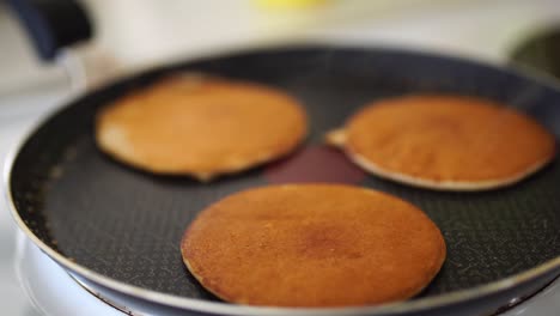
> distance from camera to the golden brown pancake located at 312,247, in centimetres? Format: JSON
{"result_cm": 36.8}
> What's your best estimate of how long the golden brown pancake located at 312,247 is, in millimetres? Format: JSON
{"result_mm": 105}
